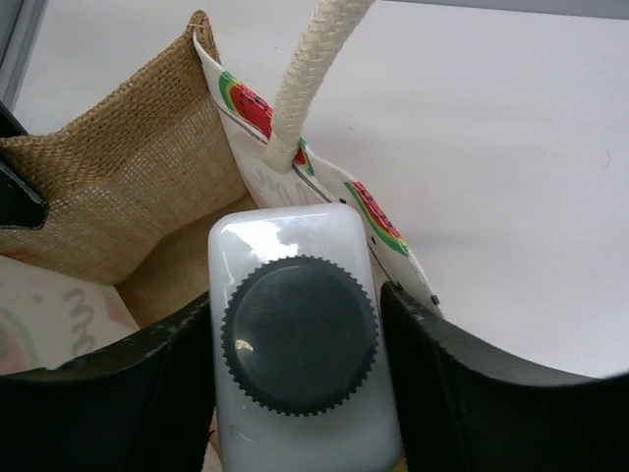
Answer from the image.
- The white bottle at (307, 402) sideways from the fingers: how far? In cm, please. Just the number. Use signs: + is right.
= 0.2
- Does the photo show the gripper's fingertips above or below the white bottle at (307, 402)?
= above
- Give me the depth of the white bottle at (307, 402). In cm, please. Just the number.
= 8.4
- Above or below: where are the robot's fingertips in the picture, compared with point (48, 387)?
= above
